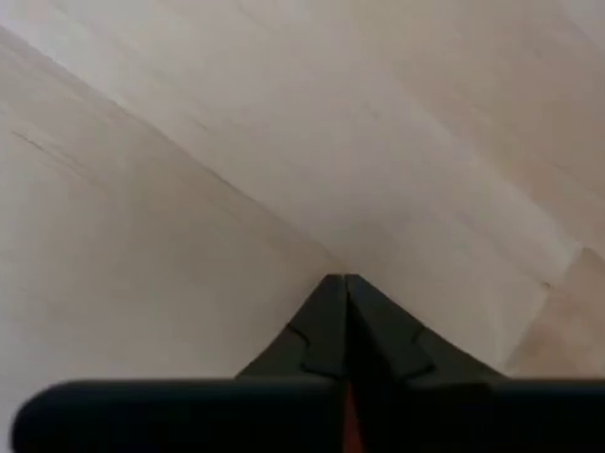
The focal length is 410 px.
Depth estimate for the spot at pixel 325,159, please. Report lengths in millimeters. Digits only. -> 98
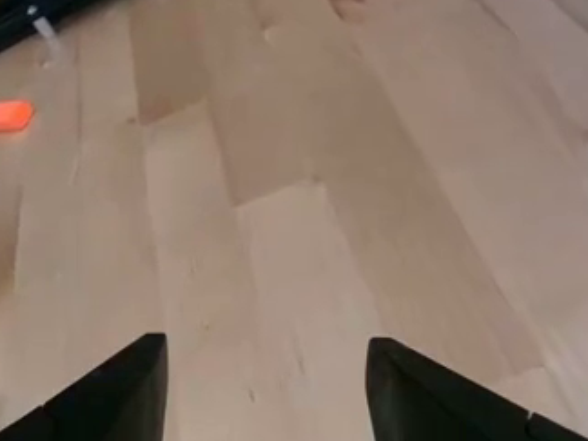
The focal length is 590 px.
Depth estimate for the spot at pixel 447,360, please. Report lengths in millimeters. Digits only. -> 229
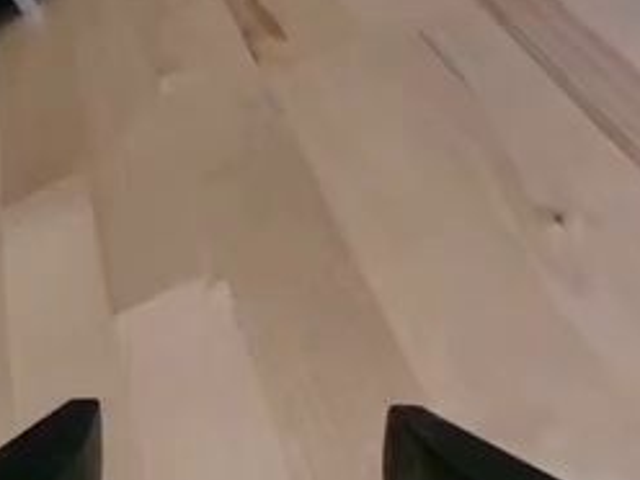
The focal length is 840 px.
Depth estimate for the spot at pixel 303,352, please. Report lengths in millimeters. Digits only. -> 288
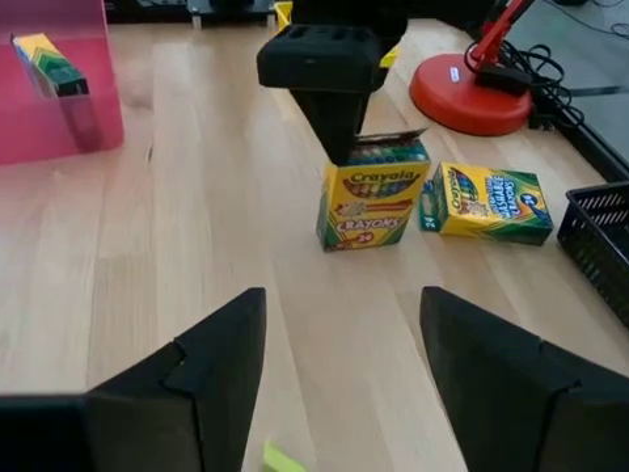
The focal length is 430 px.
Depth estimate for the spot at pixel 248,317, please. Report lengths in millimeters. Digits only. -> 85
